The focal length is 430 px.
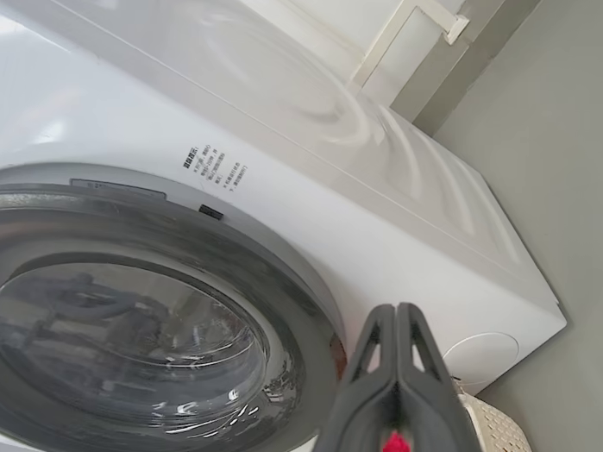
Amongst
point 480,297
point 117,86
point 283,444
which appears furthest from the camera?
point 283,444

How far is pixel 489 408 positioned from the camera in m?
0.469

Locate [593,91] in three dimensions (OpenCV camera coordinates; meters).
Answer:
(0.492, -0.234, 0.679)

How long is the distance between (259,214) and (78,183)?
0.145 m

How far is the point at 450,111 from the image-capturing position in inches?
45.23

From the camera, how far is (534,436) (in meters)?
0.476

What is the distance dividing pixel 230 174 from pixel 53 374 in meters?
0.380

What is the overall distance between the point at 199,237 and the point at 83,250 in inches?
4.76

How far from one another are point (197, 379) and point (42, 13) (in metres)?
0.446

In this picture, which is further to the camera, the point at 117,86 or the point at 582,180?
the point at 582,180

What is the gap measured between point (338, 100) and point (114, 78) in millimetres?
346

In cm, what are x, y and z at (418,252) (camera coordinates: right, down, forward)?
(12.1, 2.6, 43.2)

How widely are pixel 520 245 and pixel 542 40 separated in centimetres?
54.8

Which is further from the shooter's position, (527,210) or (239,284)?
(527,210)

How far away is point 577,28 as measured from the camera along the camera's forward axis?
0.800m

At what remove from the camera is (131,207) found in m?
0.384

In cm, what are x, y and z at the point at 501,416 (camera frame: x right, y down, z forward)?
(24.4, 23.4, 47.1)

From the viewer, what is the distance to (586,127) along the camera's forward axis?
656 mm

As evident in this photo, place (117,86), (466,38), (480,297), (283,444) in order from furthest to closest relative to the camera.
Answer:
(466,38) → (283,444) → (480,297) → (117,86)

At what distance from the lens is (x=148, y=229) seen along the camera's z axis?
1.257ft

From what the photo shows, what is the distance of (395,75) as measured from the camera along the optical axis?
1284 mm

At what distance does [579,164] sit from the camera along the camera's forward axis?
63.3cm

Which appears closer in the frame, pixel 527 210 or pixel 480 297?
pixel 480 297
